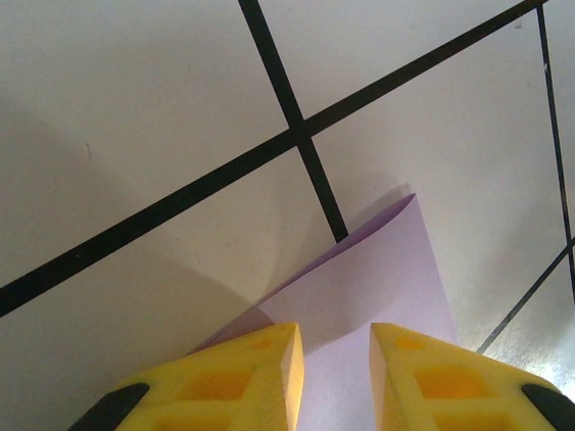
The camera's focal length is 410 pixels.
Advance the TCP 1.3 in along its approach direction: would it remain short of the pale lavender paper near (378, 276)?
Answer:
nope
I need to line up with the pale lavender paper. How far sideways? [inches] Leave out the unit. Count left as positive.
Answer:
-0.5
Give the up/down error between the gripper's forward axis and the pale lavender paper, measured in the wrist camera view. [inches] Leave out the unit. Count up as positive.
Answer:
0.2
